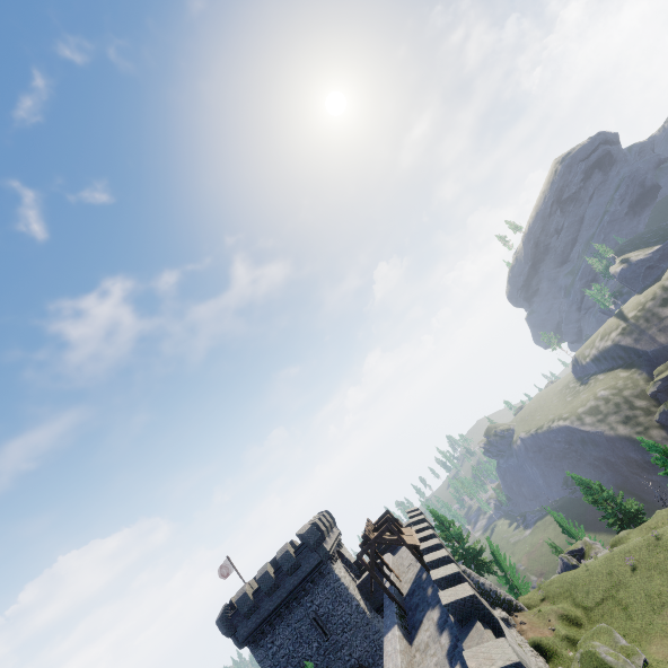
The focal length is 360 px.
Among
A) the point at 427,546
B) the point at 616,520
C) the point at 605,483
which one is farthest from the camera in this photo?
the point at 605,483

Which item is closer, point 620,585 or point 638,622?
point 638,622

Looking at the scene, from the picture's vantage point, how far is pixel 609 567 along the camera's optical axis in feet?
105

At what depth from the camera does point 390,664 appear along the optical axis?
1626cm

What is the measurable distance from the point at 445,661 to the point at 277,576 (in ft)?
70.7

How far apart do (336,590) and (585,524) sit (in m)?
74.9

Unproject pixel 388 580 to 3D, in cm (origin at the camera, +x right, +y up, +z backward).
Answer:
(379, -1739, -2537)

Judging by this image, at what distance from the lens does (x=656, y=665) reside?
2149 cm

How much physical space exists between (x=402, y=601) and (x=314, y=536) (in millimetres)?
11381

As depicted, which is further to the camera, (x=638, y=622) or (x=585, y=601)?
(x=585, y=601)

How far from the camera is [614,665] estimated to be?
2147 cm

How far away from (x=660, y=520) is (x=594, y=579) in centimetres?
849

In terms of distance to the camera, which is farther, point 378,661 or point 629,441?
point 629,441

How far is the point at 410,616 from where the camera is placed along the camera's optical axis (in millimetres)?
21638

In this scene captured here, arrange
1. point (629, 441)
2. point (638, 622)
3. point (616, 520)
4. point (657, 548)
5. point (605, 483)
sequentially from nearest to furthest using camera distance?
point (638, 622) → point (657, 548) → point (616, 520) → point (629, 441) → point (605, 483)

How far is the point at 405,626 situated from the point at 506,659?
13.1 m

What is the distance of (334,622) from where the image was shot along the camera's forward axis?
31.4 metres

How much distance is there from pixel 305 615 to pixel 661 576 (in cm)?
2816

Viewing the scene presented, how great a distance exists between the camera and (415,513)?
3442cm

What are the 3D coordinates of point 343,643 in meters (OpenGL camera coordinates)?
(0.76, -26.58, -30.81)

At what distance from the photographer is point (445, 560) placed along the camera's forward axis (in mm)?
19793

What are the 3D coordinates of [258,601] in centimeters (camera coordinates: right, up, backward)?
(-677, -2408, -3210)

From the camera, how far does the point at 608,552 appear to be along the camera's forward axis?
35.4 metres
